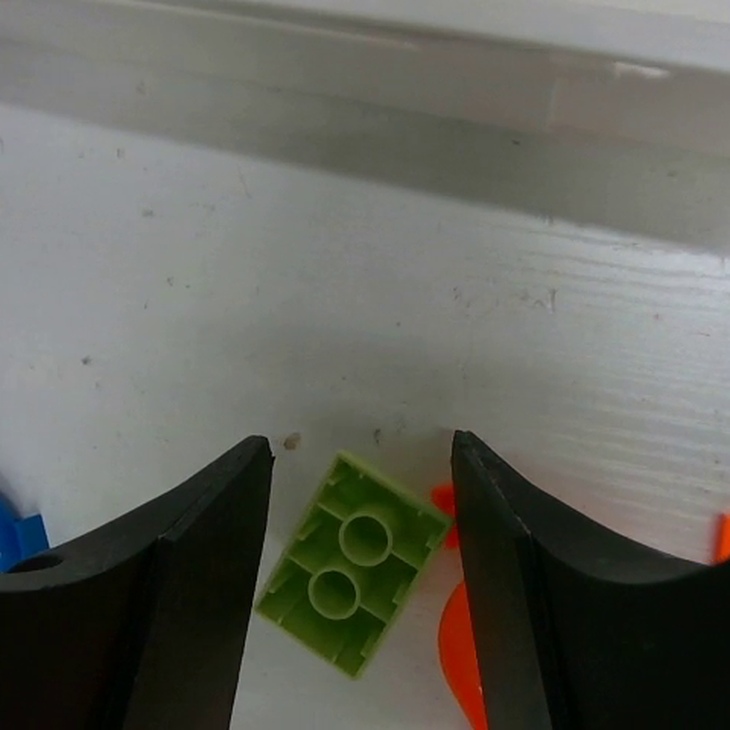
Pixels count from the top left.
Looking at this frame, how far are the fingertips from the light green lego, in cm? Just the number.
2.2

